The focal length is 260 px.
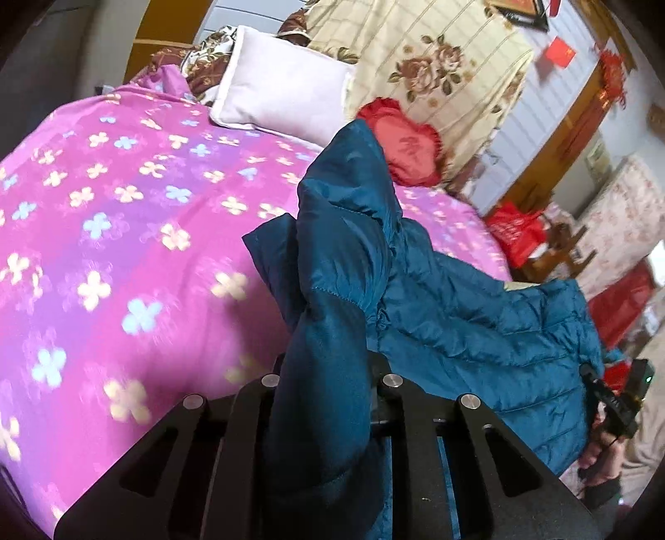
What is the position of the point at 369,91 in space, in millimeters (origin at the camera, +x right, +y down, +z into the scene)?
(154, -679, 780)

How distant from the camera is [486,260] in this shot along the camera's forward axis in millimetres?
751

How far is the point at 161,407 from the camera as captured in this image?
0.142 metres

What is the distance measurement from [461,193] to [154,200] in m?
1.193

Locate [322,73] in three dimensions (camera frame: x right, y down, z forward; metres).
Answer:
(-0.018, -0.594, 0.598)

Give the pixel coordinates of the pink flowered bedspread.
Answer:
[125,249]

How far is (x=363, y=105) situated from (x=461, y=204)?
0.605 m

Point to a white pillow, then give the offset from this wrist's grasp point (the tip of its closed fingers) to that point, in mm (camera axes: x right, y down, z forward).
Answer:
[283, 83], offset (-121, -536, 408)

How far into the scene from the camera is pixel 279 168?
1.511 feet

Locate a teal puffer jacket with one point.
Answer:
(457, 316)

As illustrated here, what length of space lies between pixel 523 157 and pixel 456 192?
1.911ft

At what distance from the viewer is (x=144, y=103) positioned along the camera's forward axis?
367 millimetres

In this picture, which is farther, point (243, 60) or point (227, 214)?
point (243, 60)

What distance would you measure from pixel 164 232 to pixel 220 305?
11.1cm

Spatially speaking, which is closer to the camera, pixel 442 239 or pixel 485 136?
pixel 442 239

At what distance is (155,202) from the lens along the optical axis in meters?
0.261

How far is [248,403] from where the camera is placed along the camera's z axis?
66 mm

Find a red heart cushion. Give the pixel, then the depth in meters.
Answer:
[407,146], 0.887 meters

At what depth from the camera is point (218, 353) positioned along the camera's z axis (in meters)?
0.198

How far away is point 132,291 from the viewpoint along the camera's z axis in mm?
185
